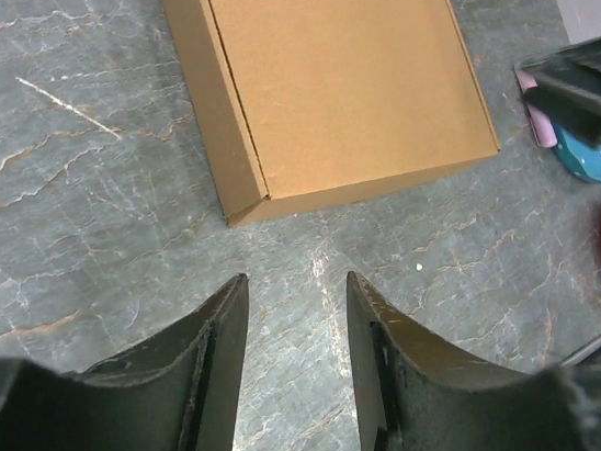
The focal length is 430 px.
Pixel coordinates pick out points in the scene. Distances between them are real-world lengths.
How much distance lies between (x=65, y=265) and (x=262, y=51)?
7.12 inches

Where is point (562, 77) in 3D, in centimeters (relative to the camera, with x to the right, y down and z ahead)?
(20.5, -11.6, 33.4)

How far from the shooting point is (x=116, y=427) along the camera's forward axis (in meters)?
0.050

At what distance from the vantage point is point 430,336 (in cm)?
9.1

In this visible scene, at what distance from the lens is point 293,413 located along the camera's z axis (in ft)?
1.002

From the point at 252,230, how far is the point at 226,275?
4.0 cm

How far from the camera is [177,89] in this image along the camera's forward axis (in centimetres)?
31.5

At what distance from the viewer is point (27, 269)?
0.796 feet

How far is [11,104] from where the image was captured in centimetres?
25.7

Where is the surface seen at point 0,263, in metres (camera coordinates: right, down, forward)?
(-0.167, 0.021, 0.237)

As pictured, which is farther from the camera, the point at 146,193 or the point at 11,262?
the point at 146,193

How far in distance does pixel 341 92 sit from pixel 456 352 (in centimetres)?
25.4

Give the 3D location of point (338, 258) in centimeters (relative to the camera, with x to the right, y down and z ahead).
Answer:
(3.1, 2.7, 35.5)

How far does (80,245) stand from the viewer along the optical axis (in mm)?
259

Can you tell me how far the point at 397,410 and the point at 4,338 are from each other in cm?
24.2

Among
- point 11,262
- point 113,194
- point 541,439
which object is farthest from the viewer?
point 113,194

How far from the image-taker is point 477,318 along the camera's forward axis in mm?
427

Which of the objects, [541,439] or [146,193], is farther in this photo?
[146,193]

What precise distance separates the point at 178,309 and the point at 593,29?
76.5 centimetres

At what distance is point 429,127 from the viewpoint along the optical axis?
34.8 centimetres

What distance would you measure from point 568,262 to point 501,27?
1.057ft

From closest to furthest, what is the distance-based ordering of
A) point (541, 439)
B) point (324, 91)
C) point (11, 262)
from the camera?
point (541, 439)
point (11, 262)
point (324, 91)

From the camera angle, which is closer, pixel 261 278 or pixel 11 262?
pixel 11 262
